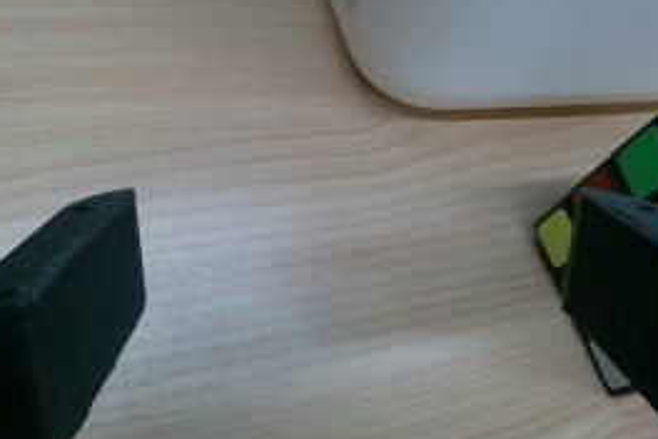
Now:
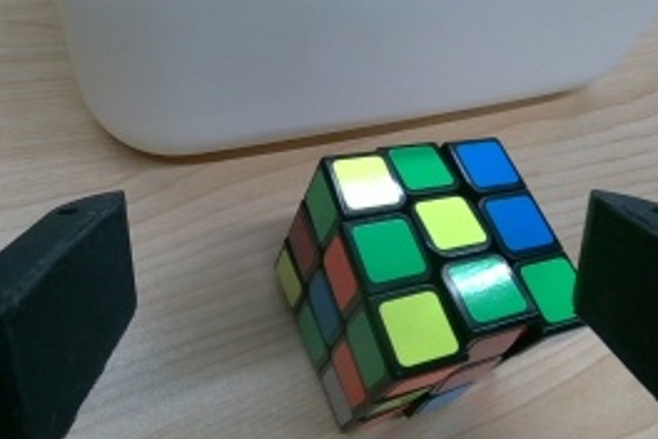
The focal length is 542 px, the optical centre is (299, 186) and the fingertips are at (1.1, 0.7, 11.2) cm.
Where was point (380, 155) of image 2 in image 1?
out of view
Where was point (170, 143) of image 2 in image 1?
[430, 97]
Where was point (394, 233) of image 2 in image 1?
out of view
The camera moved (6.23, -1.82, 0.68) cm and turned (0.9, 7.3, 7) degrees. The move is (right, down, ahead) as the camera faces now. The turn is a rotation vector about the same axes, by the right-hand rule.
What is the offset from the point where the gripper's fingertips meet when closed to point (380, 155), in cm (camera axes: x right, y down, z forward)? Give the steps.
Same point in image 1: out of view, so can't triangulate
Depth by eye ≈ 14.1 cm
Right of the camera = (x - centre x) · depth / focal length = (380 - 299) · 14.1 / 542 = 2.1 cm
Down from the camera = (y - centre y) · depth / focal length = (155 - 186) · 14.1 / 542 = -0.8 cm
Offset = (right, down, depth) - fingertips = (2.1, -0.8, 14.1) - (1.1, 0.7, 11.2) = (1.0, -1.5, 2.9) cm
Between the fingers? no
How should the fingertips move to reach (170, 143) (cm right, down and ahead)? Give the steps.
Same point in image 1: (430, 97)
Lens distortion: small
Corrected for the turn = (430, 97) rotated by (-0.9, -7.3, -7) degrees = (348, 97)
Disparity in x = 348 - 170 = 178 px
Pixels from centre = 348 - 299 = 49 px
Depth = (focal length · move right - pixels from centre · move ahead) / disparity = (542 · 6.23 - 49 · 0.68) / 178 = (3376.66 - 33.32) / 178 = 3343.34 / 178 = 18.8 cm
Right of the camera = (x - centre x) · depth / focal length = (170 - 299) · 18.8 / 542 = -4.5 cm
Down from the camera = (y - centre y) · depth / focal length = (143 - 186) · 18.8 / 542 = -1.5 cm
Offset = (right, down, depth) - fingertips = (-4.5, -1.5, 18.8) - (1.1, 0.7, 11.2) = (-5.6, -2.2, 7.6) cm
Between the fingers? no
